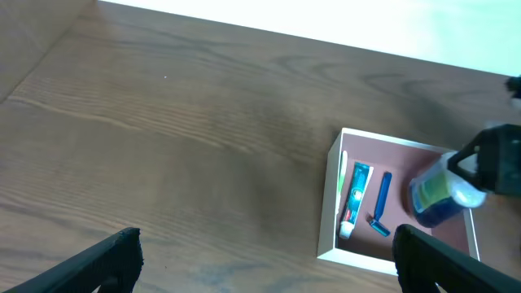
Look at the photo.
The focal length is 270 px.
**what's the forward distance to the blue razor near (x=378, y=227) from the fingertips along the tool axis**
259 mm

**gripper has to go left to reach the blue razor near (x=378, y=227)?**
No

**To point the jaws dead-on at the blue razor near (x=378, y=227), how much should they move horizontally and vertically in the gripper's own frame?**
191 mm to the right / 236 mm down

